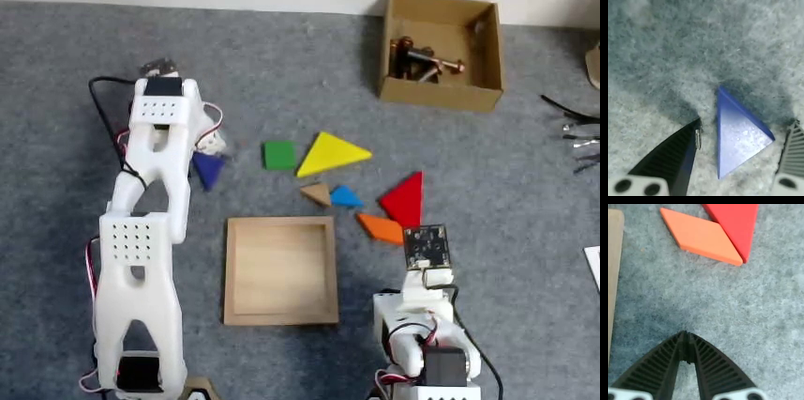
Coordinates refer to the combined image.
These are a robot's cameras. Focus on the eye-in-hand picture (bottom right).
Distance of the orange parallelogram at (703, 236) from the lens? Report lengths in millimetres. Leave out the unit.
138
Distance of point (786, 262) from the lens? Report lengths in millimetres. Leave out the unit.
147
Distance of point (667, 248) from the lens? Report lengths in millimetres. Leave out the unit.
144
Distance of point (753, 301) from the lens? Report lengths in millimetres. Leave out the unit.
141
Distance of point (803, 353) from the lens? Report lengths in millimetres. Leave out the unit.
138
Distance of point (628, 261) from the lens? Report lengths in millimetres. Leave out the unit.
141
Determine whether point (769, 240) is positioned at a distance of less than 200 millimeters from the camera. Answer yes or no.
Yes
